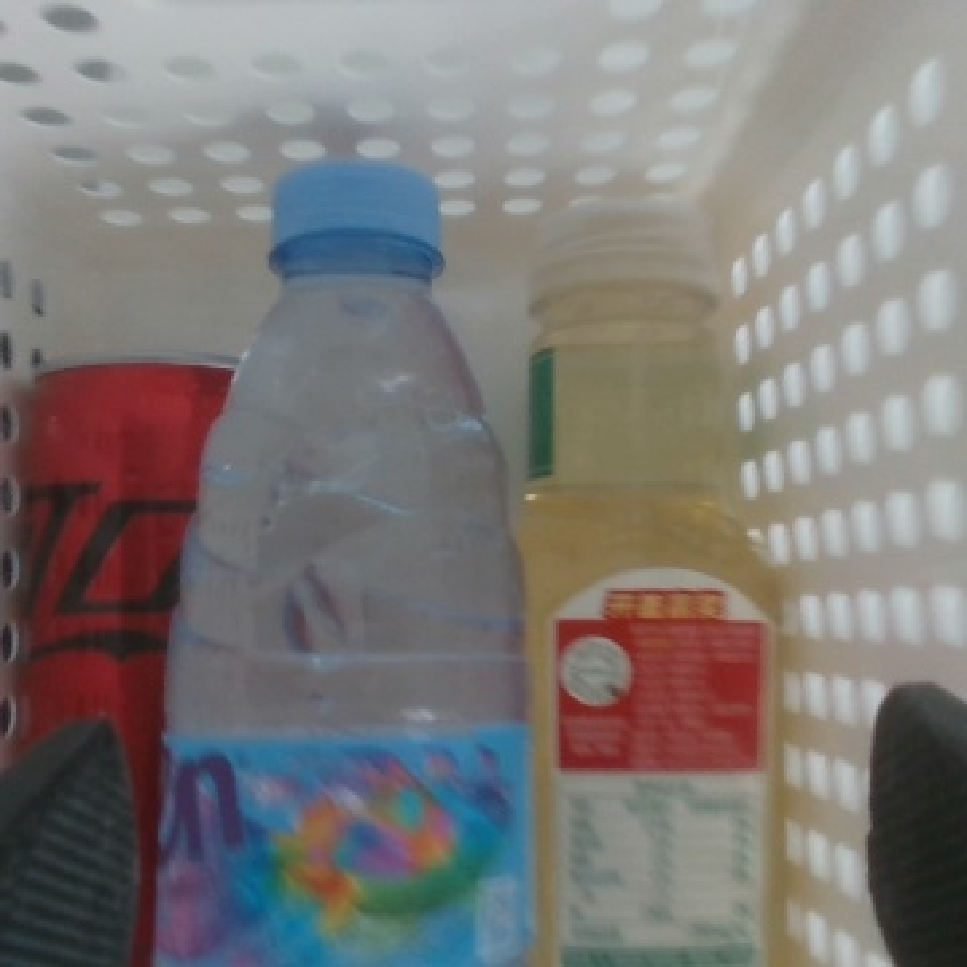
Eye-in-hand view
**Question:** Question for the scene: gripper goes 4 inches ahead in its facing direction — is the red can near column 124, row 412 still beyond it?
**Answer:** Yes.

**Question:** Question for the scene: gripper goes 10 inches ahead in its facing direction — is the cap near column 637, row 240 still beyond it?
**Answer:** No.

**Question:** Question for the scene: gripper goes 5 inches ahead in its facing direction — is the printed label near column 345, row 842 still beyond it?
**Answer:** No.

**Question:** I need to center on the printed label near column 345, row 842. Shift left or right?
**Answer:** left

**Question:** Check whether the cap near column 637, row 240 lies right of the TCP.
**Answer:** Yes.

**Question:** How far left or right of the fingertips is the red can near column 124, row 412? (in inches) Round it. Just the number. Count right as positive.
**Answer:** -3

